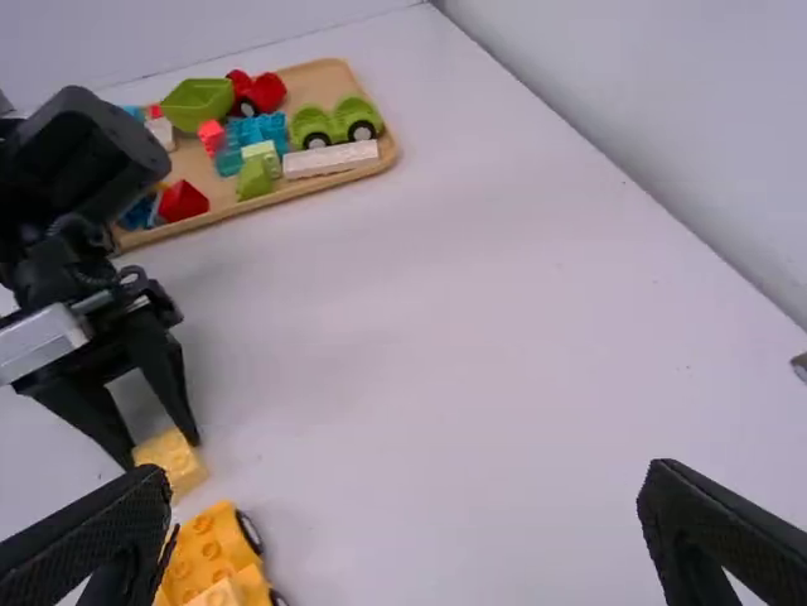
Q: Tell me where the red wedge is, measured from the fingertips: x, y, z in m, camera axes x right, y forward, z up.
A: (-0.205, 0.358, 0.131)
